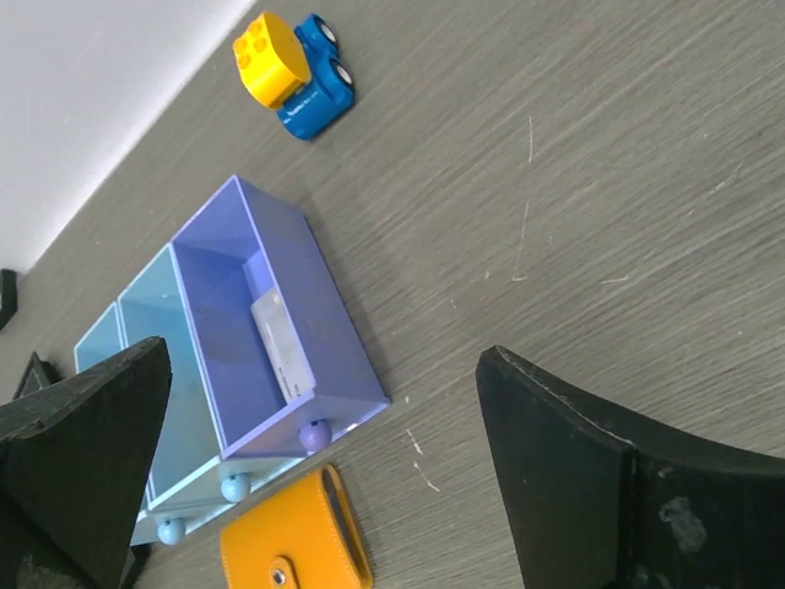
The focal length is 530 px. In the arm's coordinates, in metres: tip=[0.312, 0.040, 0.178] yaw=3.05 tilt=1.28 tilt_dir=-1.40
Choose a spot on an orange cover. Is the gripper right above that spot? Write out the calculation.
Orange cover: pixel (292, 542)
Spot straight below the gripper: (540, 402)
Offset right in the image ≈ -0.151 m
Offset up in the image ≈ -0.078 m
Image right, in the arm's axes = (cos(yaw), sin(yaw)) = (cos(3.05), sin(3.05)) = (-0.996, 0.091)
Image up, in the arm's axes = (-sin(yaw), cos(yaw)) = (-0.091, -0.996)
Move = offset right × image right + offset up × image up = -0.151 × (-0.996, 0.091) + (-0.078) × (-0.091, -0.996) = (0.157, 0.064) m
Goal = tip + move = (0.312, 0.040) + (0.157, 0.064) = (0.469, 0.104) m
Length of the move = √(0.157² + 0.064²) = 0.170 m
Lined up (within 0.02 m)? 0.170 ≥ 0.02, so no
